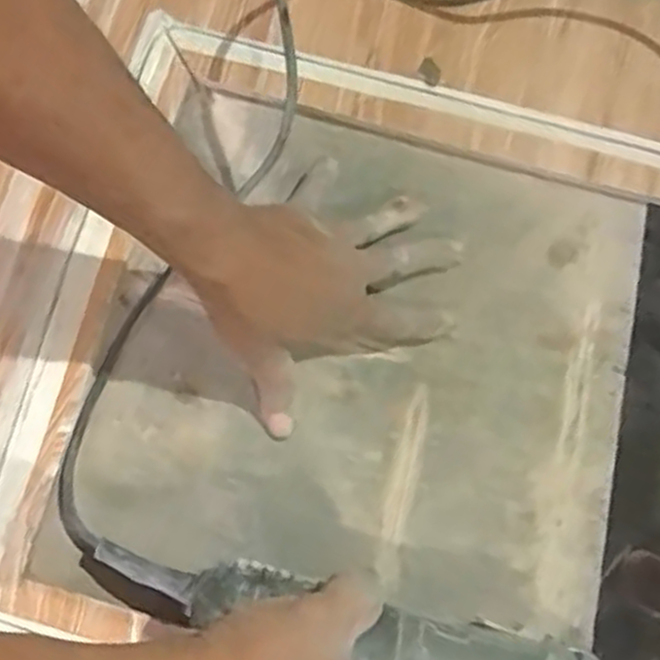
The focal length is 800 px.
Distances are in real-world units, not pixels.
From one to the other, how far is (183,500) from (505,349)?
228 millimetres

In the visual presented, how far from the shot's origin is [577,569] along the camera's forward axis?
513 millimetres

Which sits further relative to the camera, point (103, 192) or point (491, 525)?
point (491, 525)

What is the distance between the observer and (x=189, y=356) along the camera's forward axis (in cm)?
51.2

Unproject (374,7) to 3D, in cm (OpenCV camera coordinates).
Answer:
(3.0, -23.0, 56.5)

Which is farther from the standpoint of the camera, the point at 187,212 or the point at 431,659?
the point at 431,659

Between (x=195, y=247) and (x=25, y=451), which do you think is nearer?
(x=195, y=247)

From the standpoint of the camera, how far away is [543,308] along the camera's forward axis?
0.542 meters

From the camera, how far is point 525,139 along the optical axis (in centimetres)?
55.4

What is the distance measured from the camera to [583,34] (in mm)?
581

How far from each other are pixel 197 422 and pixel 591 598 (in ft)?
0.862

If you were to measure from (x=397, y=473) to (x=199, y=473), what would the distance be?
125 millimetres

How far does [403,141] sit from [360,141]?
2.9cm

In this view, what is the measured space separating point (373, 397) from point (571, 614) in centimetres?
17.4

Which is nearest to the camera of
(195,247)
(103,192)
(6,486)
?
(103,192)

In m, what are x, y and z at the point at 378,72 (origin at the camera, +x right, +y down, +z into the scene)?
(0.032, -0.178, 0.547)

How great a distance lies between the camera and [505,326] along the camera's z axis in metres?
0.537

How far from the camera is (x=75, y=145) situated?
322 mm

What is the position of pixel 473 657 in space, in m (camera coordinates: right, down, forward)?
(0.070, 0.164, 0.421)

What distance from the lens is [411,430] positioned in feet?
1.698

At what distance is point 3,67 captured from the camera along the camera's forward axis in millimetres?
291

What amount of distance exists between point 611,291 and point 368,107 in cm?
20.3

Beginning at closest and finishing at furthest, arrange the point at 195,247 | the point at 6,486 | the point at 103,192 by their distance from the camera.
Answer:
the point at 103,192
the point at 195,247
the point at 6,486
